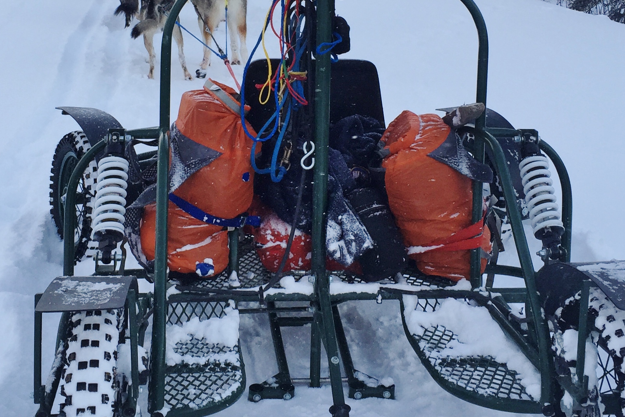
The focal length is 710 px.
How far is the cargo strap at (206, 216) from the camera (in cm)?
288.1
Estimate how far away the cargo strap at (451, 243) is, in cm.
291.4
